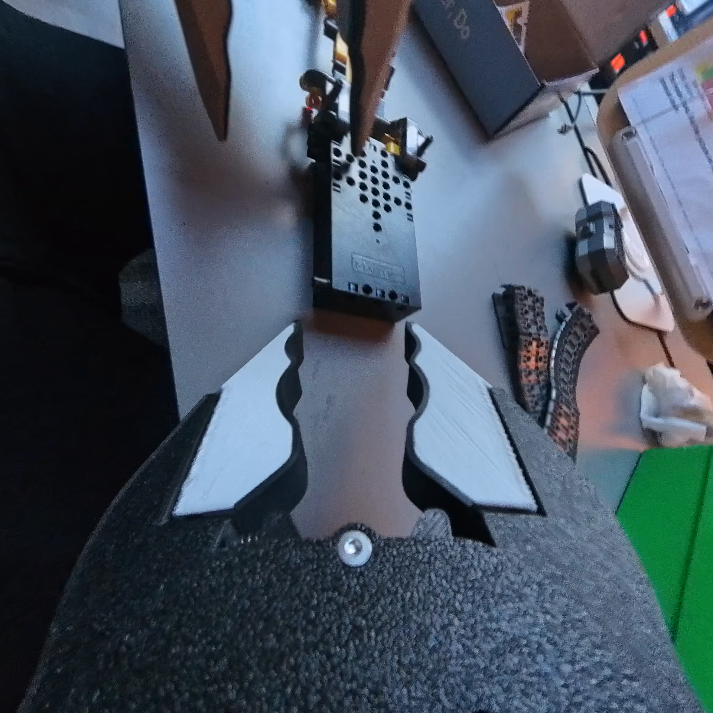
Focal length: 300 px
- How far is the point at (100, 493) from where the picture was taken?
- 0.168 meters.
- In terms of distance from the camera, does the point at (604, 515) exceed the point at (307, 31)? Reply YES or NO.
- NO
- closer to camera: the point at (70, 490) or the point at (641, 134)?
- Closer: the point at (70, 490)
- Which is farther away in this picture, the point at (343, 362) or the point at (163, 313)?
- the point at (343, 362)
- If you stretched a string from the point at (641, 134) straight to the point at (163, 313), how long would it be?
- It's about 0.475 meters.
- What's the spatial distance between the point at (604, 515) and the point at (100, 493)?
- Just about 0.226 meters.
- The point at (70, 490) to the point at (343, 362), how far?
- ~0.162 meters
